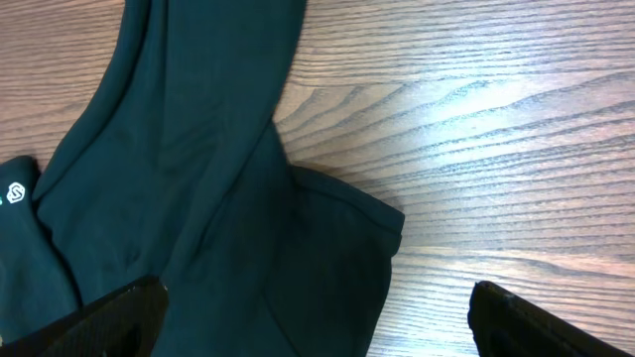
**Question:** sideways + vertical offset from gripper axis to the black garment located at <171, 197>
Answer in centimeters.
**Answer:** 11.4cm left, 5.1cm down.

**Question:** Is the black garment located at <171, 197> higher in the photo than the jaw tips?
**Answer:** Yes.

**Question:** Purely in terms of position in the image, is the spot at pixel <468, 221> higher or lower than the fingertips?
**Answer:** Higher.

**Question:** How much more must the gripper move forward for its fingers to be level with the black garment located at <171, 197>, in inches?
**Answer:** 5.8in.

